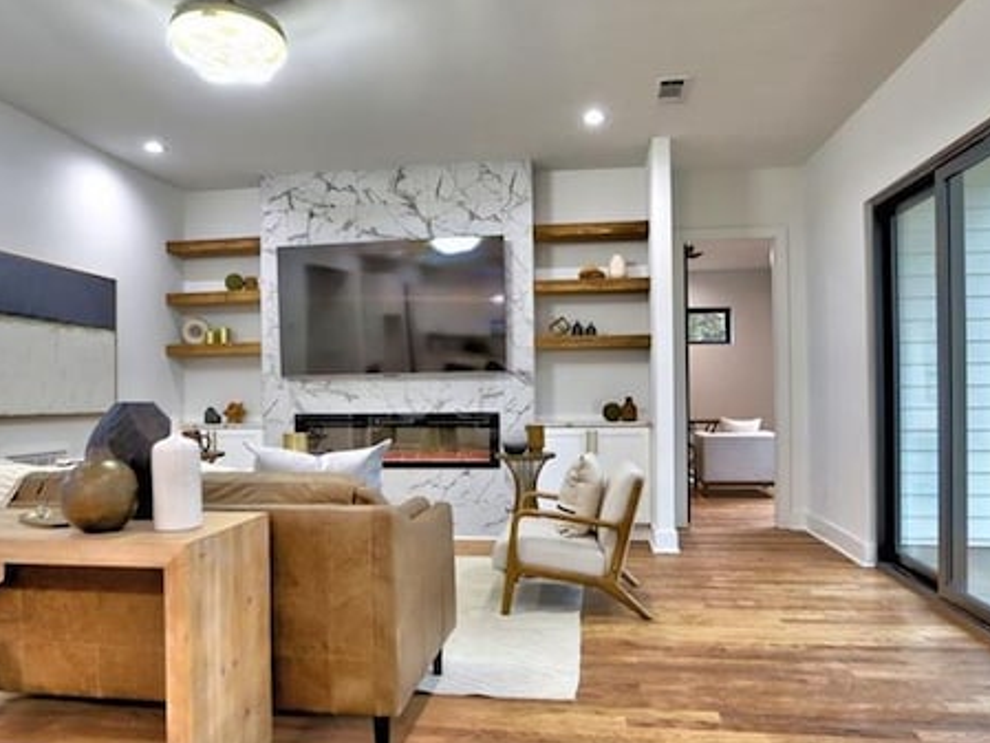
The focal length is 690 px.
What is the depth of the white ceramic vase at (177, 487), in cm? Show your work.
Opposite edges: (175, 431), (178, 531)
True size: about 26.5 cm
Size in pixels = sqrt((178 - 175)^2 + (531 - 431)^2) = 100 px
Depth = focal length * true size / size in pixels = 690 * 26.5 / 100 = 182.8 cm
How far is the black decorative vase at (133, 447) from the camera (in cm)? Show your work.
Opposite edges: (137, 401), (137, 518)
True size: about 33.5 cm
Size in pixels = 518 - 401 = 117 px
Depth = focal length * true size / size in pixels = 690 * 33.5 / 117 = 197.6 cm
